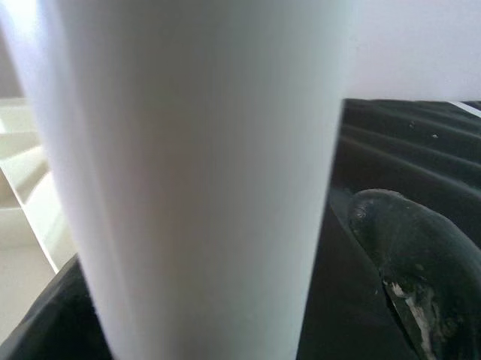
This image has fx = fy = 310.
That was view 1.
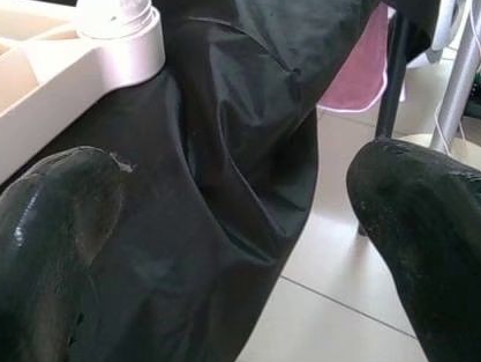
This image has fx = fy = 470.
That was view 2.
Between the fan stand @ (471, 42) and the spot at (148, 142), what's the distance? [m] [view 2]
About 0.837 m
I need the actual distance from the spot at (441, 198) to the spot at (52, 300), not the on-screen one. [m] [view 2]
About 0.060 m
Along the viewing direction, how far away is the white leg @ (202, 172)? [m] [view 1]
About 0.052 m
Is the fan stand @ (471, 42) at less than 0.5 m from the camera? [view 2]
No
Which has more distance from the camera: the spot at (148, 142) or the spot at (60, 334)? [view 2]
The spot at (148, 142)
